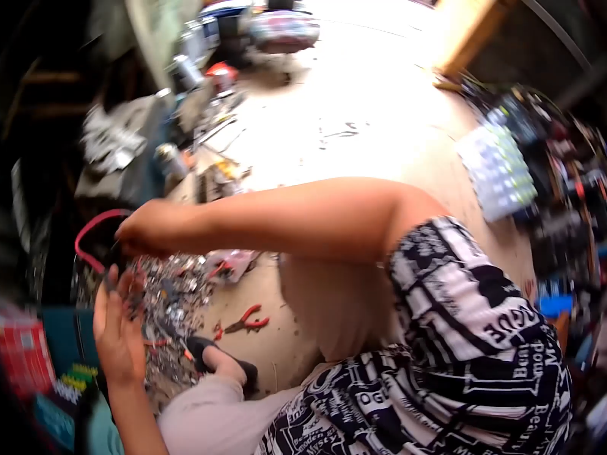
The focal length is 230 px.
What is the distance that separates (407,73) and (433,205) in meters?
1.227

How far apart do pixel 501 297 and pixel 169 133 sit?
887mm

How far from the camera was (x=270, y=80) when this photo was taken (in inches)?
33.95

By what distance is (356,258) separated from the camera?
22.1 cm

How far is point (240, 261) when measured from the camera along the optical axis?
0.580 m

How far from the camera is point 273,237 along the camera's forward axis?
21.4cm

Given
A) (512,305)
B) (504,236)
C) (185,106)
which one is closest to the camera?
(512,305)

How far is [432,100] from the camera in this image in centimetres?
97.2

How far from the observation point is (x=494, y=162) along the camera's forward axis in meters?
0.700

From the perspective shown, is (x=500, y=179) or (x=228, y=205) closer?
(x=228, y=205)

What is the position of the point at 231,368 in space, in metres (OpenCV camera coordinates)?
(-0.189, 0.358, 0.495)

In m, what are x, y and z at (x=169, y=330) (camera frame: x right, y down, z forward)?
(-0.429, 0.329, 0.603)

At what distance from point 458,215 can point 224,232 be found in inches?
38.53

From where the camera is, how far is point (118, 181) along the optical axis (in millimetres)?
429

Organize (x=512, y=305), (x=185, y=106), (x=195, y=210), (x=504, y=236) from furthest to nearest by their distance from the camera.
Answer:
(x=504, y=236) > (x=185, y=106) > (x=195, y=210) > (x=512, y=305)

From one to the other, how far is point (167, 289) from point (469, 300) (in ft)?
2.496

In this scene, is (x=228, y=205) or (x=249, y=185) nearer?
(x=228, y=205)

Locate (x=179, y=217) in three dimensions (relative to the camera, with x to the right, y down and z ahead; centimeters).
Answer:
(-12.1, -0.9, 20.5)

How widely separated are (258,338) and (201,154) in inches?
25.22

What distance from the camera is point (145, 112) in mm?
479

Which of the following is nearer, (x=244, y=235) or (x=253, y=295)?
(x=244, y=235)

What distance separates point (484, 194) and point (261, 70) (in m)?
1.149

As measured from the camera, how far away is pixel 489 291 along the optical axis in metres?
0.114
